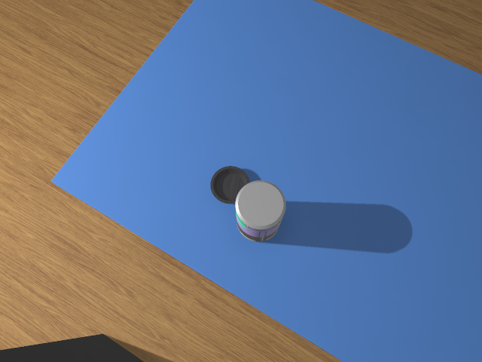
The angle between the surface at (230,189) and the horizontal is 0 deg.
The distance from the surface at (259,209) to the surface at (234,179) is 14.0 cm.
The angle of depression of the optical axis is 71 deg.
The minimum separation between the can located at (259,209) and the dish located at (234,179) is 0.6 cm.
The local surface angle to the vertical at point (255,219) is 90 deg.
